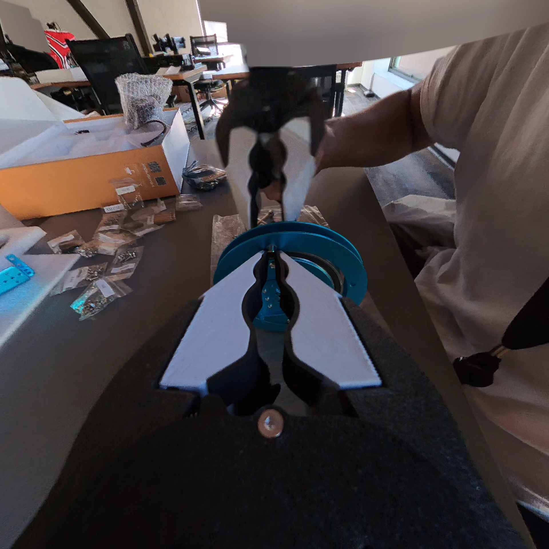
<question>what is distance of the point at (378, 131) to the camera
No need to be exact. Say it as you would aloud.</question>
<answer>Thirty-four centimetres.</answer>
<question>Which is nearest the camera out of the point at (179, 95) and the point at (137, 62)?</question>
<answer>The point at (137, 62).</answer>
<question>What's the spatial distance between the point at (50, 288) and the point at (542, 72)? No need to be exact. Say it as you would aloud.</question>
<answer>Fifty-four centimetres.</answer>
